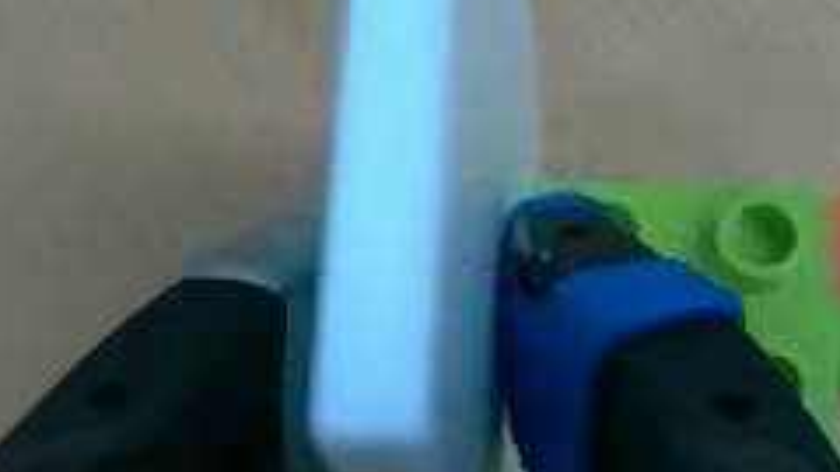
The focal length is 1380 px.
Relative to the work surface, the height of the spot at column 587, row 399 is 2.6 in.
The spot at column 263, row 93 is 0.0 in above the work surface.
